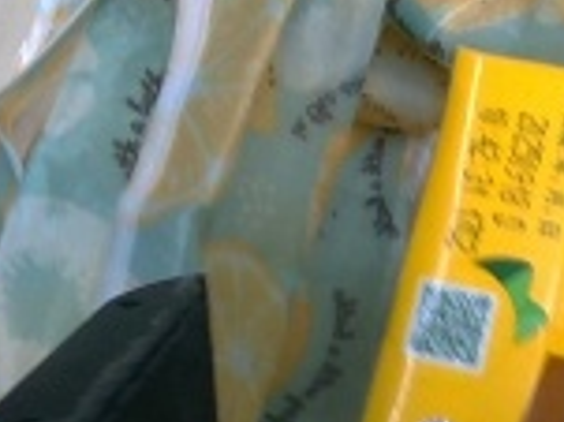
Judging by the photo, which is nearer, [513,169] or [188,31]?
[513,169]

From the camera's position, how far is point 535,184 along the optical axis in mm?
100

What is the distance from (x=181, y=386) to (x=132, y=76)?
117 millimetres

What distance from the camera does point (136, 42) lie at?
0.20m

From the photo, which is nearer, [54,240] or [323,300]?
[54,240]

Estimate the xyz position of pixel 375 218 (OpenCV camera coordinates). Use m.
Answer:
(0.025, 0.002, 0.215)

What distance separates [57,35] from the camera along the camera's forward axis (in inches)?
7.45

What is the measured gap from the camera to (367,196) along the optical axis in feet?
0.71

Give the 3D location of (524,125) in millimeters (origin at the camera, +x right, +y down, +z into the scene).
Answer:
(32, -11, 103)

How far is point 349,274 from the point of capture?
0.21m

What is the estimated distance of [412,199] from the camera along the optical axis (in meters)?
0.21

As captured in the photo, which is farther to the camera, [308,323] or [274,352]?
[308,323]

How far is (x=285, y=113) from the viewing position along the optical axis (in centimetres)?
18.2

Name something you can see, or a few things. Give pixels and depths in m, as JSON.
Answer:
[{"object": "yellow carton", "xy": [550, 311], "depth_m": 0.095}]

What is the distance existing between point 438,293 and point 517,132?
2.3cm

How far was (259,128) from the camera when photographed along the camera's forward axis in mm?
177

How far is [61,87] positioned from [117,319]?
111 mm
